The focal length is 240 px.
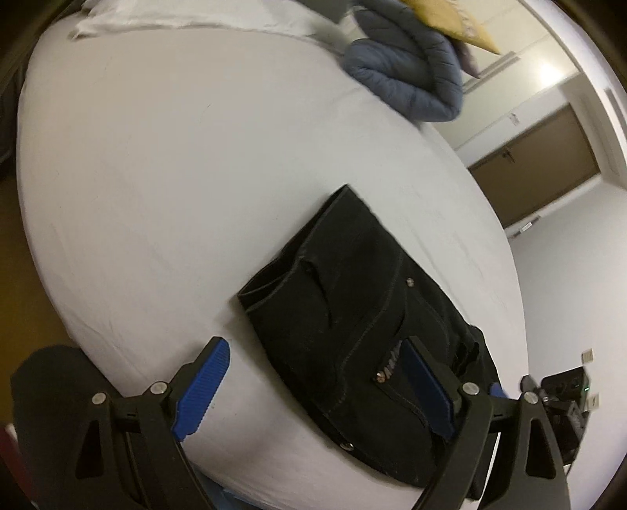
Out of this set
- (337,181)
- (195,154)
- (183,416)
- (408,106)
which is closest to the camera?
(183,416)

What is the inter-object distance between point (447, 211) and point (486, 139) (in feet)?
7.60

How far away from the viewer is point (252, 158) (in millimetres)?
208

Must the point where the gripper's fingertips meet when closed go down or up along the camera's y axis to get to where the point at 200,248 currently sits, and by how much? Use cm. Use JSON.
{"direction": "up", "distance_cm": 4.9}

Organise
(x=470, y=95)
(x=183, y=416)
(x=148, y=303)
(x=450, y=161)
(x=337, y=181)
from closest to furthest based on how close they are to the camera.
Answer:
(x=183, y=416) < (x=148, y=303) < (x=337, y=181) < (x=450, y=161) < (x=470, y=95)

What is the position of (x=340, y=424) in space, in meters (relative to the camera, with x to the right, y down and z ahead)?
(0.017, 0.093, 0.124)

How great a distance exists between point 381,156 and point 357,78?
0.48 m

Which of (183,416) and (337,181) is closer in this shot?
(183,416)

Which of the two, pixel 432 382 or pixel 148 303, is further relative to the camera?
pixel 148 303

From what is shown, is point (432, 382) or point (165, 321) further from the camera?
point (165, 321)

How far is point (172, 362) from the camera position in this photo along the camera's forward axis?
10.5 cm

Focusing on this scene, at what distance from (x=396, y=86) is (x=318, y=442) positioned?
2.826 feet

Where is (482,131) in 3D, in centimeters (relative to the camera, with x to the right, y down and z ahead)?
(165.6, -136.3, 162.3)

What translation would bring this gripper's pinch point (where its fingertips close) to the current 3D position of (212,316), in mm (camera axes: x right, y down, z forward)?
(-58, -8, 0)

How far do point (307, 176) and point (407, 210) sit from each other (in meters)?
0.19

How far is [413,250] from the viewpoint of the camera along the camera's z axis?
0.31 m

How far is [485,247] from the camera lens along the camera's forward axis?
625 mm

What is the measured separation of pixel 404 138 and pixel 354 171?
0.39 m

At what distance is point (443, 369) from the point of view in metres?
0.08

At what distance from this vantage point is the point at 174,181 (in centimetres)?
15.1

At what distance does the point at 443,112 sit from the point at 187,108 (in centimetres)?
71.3

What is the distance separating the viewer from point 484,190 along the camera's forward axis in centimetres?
217.1

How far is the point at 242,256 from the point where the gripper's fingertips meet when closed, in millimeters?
71

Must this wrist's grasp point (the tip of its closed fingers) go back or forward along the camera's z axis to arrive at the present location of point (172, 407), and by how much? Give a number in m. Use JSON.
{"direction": "back", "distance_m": 0.073}

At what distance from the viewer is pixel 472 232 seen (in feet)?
1.90

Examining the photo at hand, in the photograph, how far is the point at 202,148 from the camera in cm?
18.1

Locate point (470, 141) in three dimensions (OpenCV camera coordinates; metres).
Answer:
(1.654, -1.363, 1.866)
